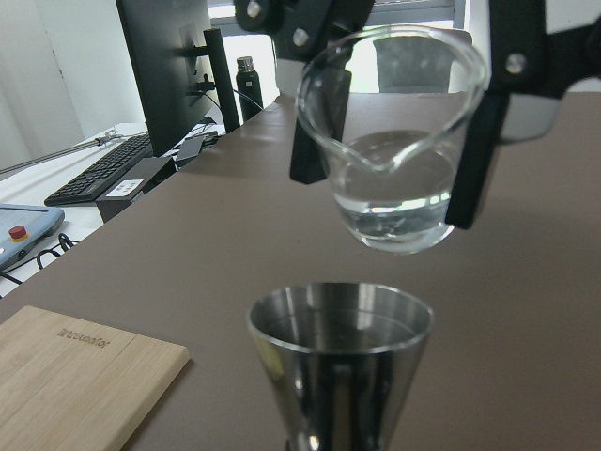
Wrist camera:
**depth of the steel jigger seen at (340, 361)**
about 10.7 cm

**Which is closer to where the photo was taken from, pixel (9, 138) or pixel (351, 52)?**
pixel (351, 52)

**Estimate how far from the lens pixel (544, 409) is.**
about 36.1 cm

**Between pixel (8, 381) and pixel (9, 314), which is at greater depth?**
pixel (9, 314)

**How do pixel (7, 336) and pixel (43, 173) compare, which is closer to the camera?**
pixel (7, 336)

